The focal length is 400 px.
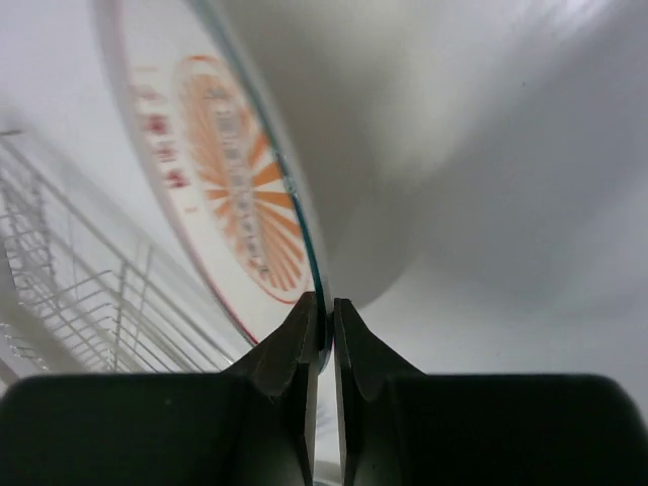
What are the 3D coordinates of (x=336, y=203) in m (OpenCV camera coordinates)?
(0.003, -0.022, 0.196)

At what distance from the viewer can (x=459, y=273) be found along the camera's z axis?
178mm

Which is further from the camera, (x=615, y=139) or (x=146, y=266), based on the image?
(x=146, y=266)

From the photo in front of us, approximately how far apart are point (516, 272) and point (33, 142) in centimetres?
39.9

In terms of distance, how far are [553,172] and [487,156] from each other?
0.89 inches

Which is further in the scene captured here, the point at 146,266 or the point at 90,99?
the point at 146,266

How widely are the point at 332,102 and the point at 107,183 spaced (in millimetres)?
225

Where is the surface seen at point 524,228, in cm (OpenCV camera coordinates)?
(7.4, -0.7, 15.1)

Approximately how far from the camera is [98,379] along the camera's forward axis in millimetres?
33

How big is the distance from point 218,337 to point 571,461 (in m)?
0.34

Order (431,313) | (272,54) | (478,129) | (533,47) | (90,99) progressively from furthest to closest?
(90,99) > (431,313) > (272,54) > (478,129) > (533,47)

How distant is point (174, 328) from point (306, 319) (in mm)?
312

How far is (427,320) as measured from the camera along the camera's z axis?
20.3 centimetres

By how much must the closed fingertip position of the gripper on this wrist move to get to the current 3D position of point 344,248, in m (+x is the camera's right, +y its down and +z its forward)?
(0.010, -0.021, 0.059)

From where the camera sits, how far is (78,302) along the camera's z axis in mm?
526

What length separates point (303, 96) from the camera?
175mm

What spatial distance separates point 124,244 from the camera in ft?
1.15

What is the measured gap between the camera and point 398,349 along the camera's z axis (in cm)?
22.5

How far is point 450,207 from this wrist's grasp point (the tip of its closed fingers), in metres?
0.07

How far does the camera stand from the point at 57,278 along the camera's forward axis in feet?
1.70

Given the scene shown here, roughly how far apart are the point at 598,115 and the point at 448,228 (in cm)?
6.7

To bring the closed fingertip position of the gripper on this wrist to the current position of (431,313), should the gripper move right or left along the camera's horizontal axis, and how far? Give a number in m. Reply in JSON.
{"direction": "right", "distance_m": 0.053}

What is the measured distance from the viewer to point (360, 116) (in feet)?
0.54

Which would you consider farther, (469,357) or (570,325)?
(469,357)

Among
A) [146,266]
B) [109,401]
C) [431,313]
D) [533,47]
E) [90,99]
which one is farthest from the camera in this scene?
[146,266]

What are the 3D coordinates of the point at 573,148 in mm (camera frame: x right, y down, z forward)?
(79, -33, 129)

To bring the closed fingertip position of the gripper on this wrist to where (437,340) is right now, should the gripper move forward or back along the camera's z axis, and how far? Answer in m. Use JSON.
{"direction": "forward", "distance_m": 0.057}
